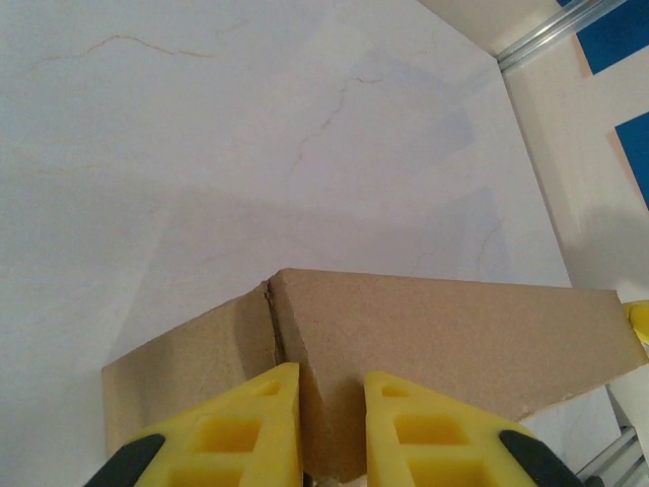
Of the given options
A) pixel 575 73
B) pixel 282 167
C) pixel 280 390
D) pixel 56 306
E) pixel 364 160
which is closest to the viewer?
pixel 280 390

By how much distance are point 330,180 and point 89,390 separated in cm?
23.6

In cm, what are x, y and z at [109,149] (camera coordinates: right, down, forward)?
(-13.0, -5.6, 23.8)

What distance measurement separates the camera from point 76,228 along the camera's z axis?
0.701ft

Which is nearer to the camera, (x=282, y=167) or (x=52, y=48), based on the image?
(x=52, y=48)

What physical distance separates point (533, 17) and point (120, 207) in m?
0.84

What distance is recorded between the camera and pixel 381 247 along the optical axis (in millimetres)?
369

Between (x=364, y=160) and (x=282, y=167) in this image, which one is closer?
(x=282, y=167)

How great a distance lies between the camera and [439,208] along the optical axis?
45.4 cm

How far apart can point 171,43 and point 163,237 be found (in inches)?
6.00

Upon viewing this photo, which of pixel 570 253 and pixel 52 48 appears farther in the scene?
pixel 570 253

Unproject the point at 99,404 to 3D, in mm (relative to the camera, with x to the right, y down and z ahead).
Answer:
(-112, 80, 196)

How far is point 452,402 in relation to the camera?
0.242 feet

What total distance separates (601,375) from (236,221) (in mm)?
229

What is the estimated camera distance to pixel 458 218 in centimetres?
47.5

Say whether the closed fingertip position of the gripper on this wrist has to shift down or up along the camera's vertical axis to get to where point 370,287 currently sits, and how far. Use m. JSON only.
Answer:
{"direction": "up", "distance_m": 0.022}

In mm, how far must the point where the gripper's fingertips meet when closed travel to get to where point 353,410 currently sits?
7

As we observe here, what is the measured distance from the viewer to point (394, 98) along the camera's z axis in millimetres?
467

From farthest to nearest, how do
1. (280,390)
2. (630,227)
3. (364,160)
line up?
1. (630,227)
2. (364,160)
3. (280,390)

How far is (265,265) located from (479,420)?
22.7cm

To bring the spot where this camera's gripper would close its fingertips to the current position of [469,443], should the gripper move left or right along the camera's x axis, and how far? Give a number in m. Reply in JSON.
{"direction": "right", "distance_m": 0.021}

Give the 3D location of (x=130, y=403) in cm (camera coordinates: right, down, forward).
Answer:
(-8.3, 6.9, 16.9)

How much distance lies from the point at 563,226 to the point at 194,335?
79.7cm

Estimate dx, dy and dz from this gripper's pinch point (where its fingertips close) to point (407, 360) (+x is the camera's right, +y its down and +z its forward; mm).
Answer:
(21, -2, 17)

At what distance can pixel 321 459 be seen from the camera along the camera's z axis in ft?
0.28

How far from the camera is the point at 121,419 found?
0.18m

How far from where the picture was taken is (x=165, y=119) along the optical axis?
26.8cm
